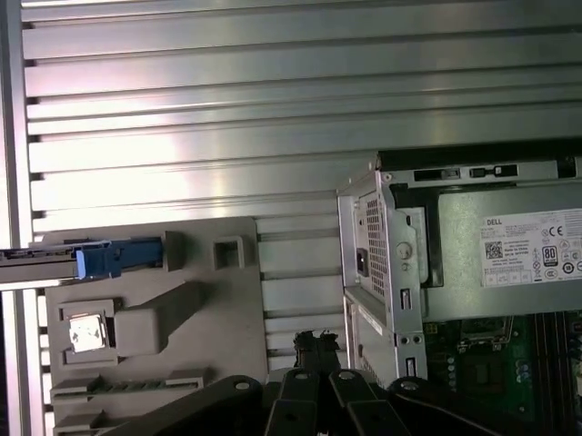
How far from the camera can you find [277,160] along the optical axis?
371 mm

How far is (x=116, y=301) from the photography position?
355 mm

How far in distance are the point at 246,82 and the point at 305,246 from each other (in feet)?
0.593

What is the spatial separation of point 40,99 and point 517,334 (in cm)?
54.2

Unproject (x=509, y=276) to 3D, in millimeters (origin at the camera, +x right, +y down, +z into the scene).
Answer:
(131, 33, 213)

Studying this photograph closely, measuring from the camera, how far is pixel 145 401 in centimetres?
35.6

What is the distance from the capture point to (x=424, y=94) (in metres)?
0.374

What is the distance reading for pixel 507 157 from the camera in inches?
8.05

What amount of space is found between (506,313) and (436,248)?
0.061m

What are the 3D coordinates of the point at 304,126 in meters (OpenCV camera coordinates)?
(0.014, -0.099, 0.372)

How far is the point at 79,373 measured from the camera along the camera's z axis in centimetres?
35.5

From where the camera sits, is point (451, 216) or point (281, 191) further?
point (281, 191)

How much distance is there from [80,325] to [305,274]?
225 mm

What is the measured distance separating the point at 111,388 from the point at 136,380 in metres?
0.023

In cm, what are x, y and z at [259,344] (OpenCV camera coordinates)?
(-3.1, 12.4, 36.2)

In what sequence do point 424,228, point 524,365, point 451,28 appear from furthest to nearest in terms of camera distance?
point 451,28 > point 524,365 > point 424,228

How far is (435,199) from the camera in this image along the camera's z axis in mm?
206

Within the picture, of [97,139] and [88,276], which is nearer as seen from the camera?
[88,276]

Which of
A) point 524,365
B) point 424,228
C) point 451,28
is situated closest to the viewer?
point 424,228

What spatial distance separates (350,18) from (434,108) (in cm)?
12.9

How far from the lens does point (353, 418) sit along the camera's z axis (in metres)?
0.086

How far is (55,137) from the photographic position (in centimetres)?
37.1

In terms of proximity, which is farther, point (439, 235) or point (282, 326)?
point (282, 326)
